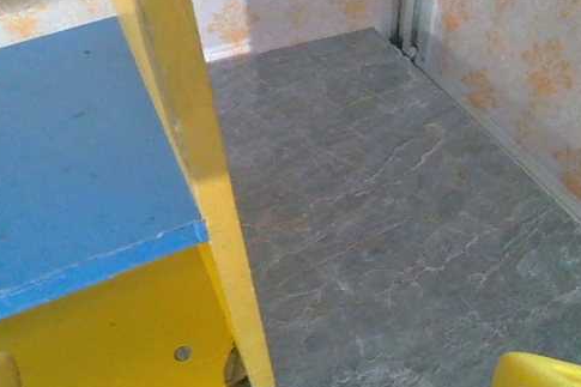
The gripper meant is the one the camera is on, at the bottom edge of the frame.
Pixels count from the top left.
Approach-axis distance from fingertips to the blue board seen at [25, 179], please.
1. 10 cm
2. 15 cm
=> 1.
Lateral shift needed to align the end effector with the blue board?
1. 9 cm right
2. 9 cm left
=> 2.
